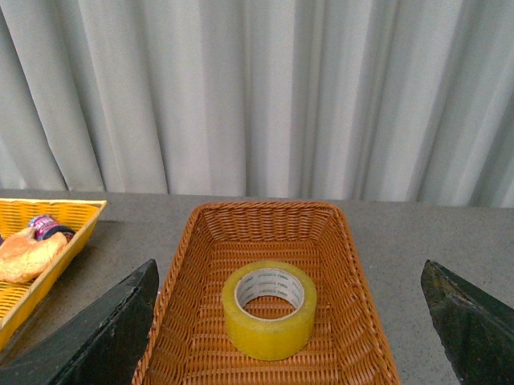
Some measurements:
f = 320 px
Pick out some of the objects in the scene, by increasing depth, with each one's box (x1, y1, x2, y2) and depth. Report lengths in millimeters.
1. yellow tape roll: [222, 261, 316, 361]; 336 mm
2. brown basket: [133, 202, 400, 385]; 372 mm
3. yellow basket: [0, 199, 107, 351]; 375 mm
4. bread: [0, 227, 67, 283]; 446 mm
5. gray curtain: [0, 0, 514, 207]; 586 mm

